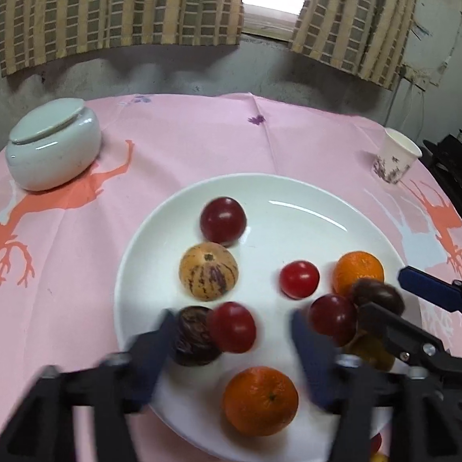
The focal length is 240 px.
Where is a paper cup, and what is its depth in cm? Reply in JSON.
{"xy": [397, 154], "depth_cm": 28.4}
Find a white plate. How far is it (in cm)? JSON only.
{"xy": [294, 220], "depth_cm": 24.1}
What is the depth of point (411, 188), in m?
0.344
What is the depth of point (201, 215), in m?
0.198
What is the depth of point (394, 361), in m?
0.137
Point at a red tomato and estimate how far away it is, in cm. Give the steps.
Location: (298, 277)
Edges: (279, 279), (319, 279)
Size in the image = 319 - 279 = 40 px
Physical size ≈ 3.1 cm
Distance = focal length × physical size / size in the image = 240 × 3.1 / 40 = 18.6 cm
